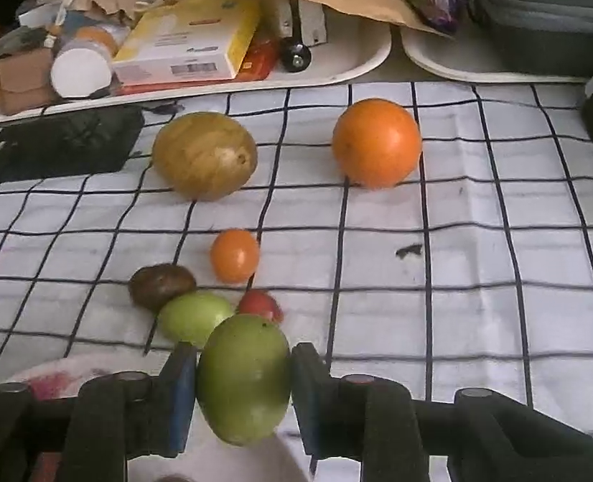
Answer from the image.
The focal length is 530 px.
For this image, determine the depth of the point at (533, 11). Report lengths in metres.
0.313 metres
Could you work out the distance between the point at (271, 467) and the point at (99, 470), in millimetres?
140 millimetres
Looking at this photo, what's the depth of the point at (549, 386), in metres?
0.218 metres
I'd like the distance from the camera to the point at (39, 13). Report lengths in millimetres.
547 millimetres
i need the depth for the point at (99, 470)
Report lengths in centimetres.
6.3 centimetres
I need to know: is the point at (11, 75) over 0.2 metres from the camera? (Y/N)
Y
